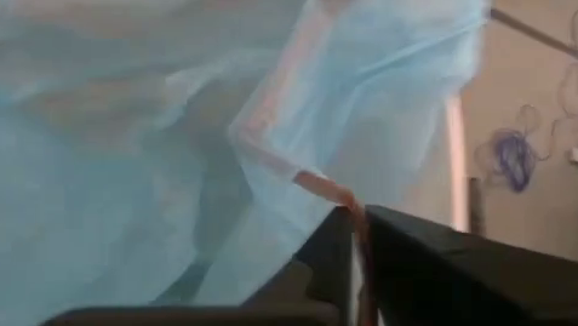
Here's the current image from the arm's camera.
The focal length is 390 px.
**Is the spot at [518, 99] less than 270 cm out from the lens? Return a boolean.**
True

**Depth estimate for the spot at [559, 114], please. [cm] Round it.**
215 cm.

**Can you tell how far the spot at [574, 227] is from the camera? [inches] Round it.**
79 in.

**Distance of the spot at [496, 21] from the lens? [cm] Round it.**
205 cm.

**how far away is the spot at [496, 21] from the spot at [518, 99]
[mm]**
455 mm.

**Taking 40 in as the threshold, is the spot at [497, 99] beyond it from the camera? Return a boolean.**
True

